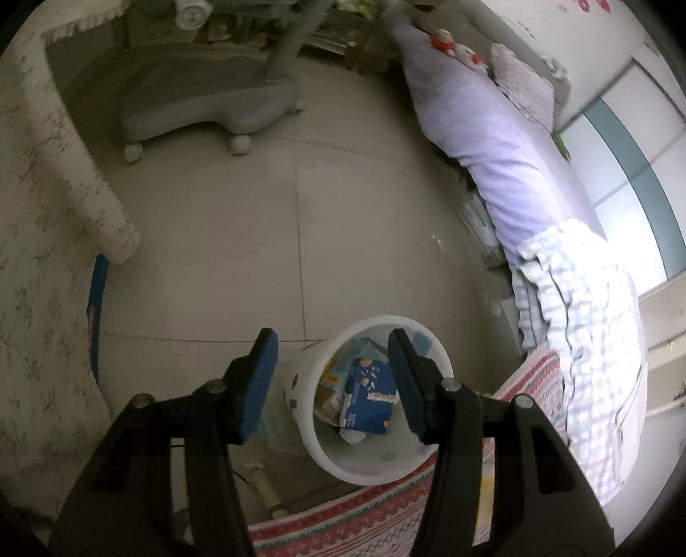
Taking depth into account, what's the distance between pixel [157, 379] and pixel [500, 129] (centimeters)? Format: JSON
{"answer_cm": 103}
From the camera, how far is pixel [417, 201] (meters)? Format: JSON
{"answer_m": 0.82}
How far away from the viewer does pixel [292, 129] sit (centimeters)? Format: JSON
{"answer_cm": 74}
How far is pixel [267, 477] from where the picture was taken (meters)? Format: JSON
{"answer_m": 0.37}
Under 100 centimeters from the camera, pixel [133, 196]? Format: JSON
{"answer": true}
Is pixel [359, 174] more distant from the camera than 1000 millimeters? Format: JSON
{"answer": false}
